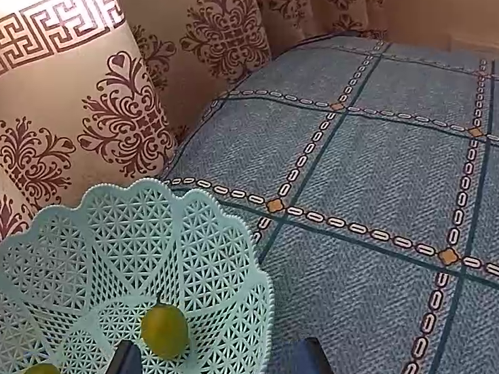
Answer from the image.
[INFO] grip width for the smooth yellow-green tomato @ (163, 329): 3.0 centimeters
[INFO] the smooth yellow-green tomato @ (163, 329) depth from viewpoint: 23.0 centimeters
